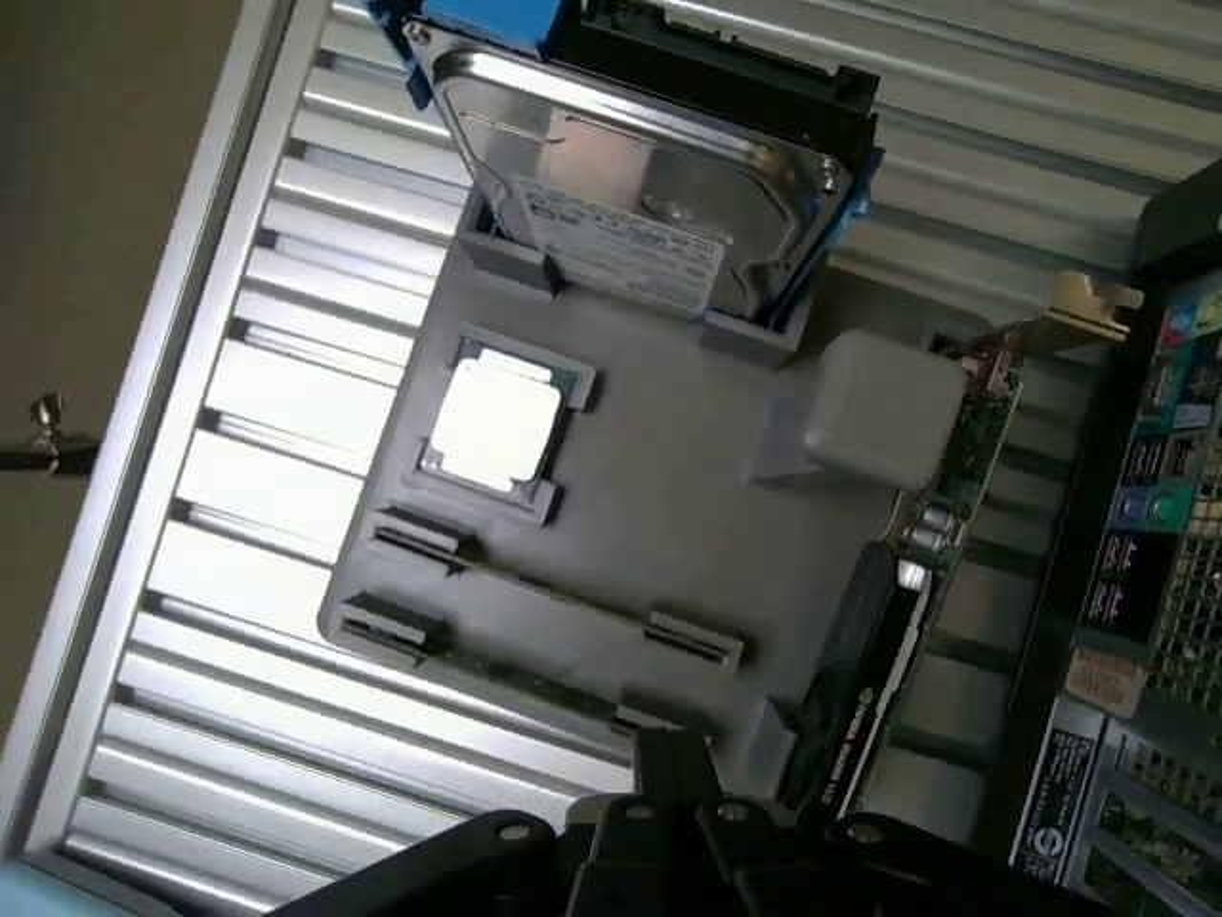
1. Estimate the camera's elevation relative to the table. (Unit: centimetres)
30.4 cm
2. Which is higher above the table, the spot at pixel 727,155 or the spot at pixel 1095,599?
the spot at pixel 727,155
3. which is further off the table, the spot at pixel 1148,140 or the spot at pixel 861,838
the spot at pixel 861,838
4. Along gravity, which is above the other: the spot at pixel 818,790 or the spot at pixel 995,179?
the spot at pixel 818,790
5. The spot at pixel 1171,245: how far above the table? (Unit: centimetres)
3.4 cm
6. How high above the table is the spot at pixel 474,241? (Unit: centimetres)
4.5 cm
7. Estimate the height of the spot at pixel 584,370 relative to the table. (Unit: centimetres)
1.7 cm
